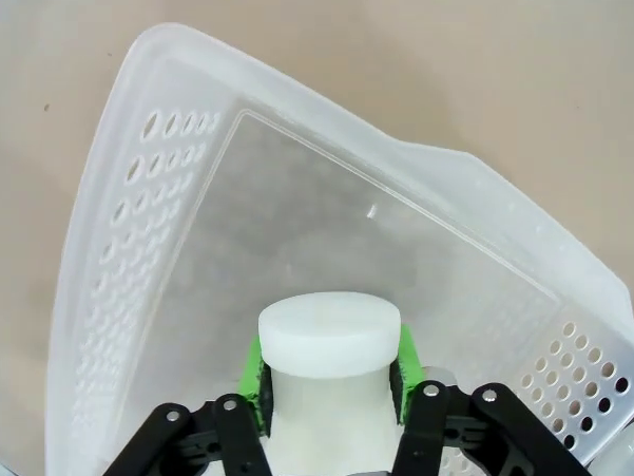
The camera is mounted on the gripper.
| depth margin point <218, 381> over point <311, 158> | 3 centimeters |
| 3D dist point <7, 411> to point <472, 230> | 33 centimeters |
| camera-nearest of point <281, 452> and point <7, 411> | point <281, 452> |
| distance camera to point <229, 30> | 13 centimeters |
